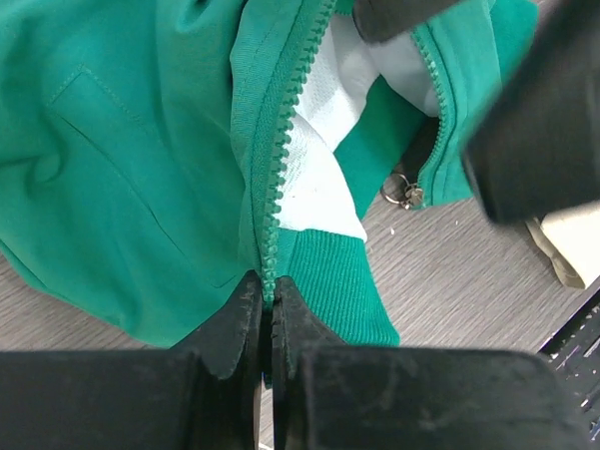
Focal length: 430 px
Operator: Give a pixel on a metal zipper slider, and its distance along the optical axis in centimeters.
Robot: (402,193), 28 centimetres
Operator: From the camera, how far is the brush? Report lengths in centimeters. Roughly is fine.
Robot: no brush visible
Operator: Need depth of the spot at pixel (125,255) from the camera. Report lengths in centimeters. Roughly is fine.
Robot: approx. 19 centimetres
